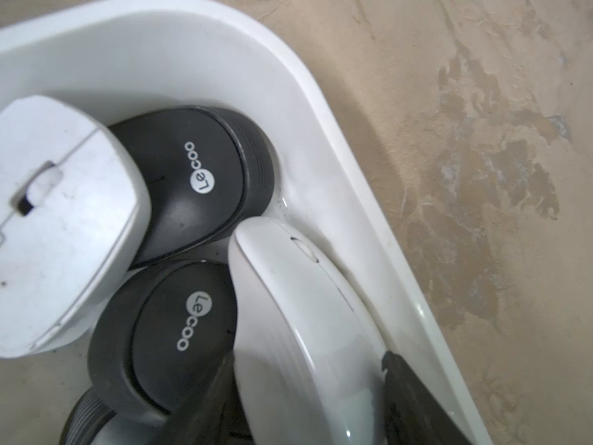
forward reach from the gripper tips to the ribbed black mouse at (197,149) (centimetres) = 5.1
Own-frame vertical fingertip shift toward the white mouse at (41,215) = up
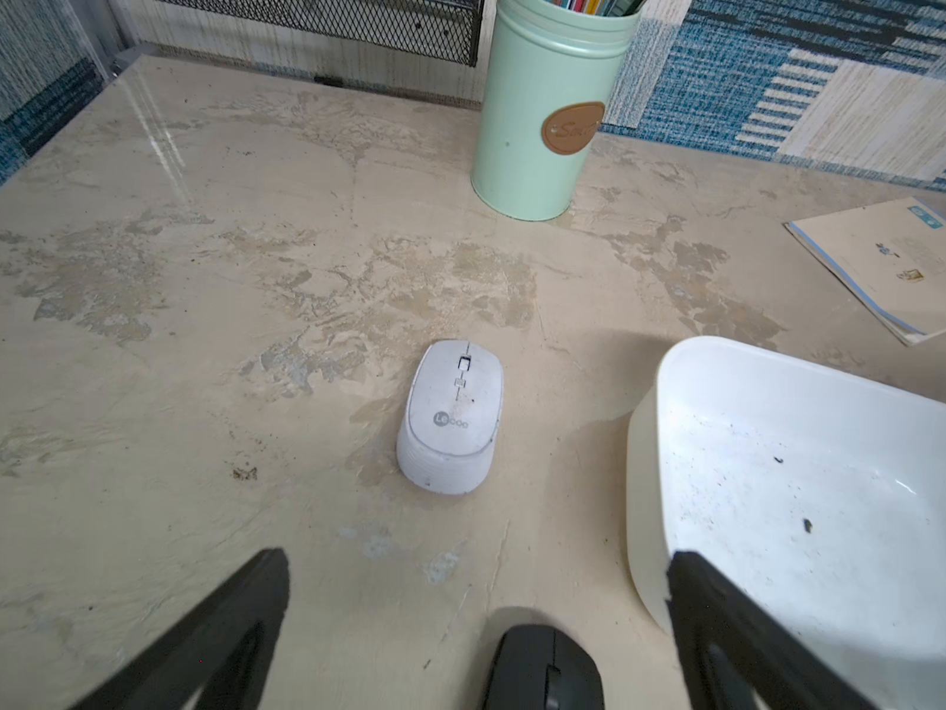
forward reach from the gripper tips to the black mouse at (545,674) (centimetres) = 3.4
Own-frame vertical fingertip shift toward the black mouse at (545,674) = down
